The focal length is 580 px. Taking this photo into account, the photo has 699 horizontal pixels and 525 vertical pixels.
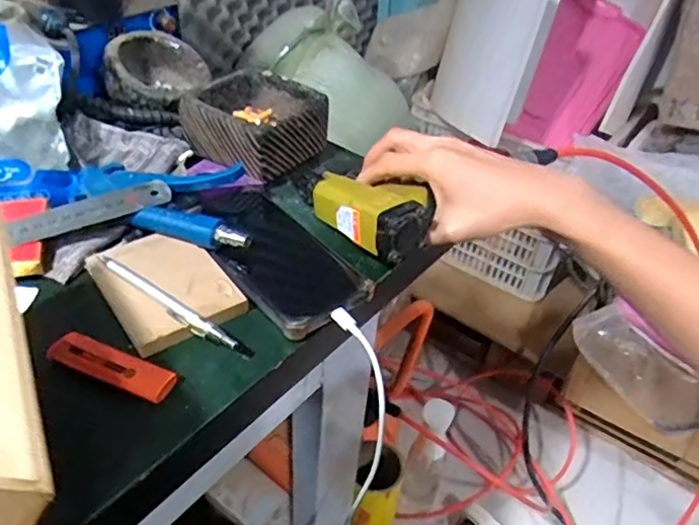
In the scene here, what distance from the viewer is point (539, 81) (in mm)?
1168

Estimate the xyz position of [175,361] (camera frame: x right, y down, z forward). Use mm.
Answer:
(-113, 64, 375)

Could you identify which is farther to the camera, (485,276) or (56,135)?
(485,276)

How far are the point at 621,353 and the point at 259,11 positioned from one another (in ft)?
2.766

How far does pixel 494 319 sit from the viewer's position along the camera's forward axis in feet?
4.646

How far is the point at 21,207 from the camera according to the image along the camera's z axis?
44.1cm

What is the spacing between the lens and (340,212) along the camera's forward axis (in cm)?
45.6

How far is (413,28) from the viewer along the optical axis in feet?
3.738

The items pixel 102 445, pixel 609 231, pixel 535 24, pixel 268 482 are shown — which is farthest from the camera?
pixel 535 24

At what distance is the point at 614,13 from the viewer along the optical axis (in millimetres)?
1199

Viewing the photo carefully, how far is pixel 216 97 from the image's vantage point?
56.7cm

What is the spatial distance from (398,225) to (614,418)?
78.7 centimetres

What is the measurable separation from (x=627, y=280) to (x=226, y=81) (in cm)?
40.8

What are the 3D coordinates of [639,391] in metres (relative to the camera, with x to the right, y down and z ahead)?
(0.480, 0.214, 0.958)

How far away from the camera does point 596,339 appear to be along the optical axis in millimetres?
966

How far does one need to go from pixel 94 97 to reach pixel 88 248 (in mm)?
210

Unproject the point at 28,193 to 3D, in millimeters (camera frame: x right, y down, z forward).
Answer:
(-257, -56, 464)

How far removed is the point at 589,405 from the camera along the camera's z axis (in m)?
1.018

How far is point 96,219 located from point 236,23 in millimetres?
648

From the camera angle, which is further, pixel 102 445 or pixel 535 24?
pixel 535 24

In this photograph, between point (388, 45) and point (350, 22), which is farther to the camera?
point (388, 45)

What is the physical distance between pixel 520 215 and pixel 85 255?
32.7cm

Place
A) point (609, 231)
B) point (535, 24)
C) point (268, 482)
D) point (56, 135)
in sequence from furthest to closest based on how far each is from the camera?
point (535, 24)
point (268, 482)
point (56, 135)
point (609, 231)
